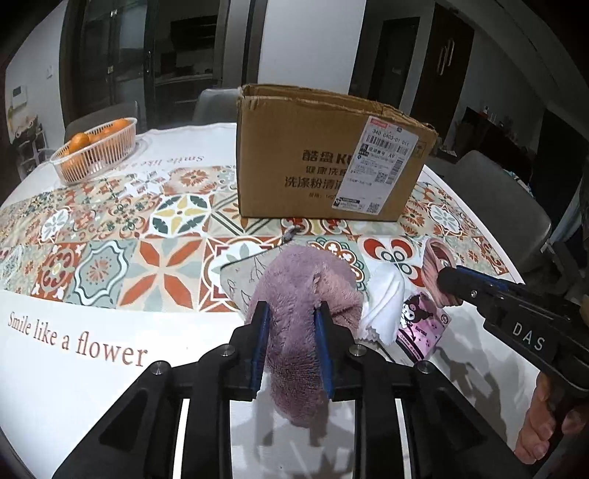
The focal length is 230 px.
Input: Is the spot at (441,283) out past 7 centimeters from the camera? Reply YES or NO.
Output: YES.
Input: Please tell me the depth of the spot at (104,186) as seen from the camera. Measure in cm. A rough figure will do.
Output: 31 centimeters.
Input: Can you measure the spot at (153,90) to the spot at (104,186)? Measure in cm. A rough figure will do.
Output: 132 centimeters.
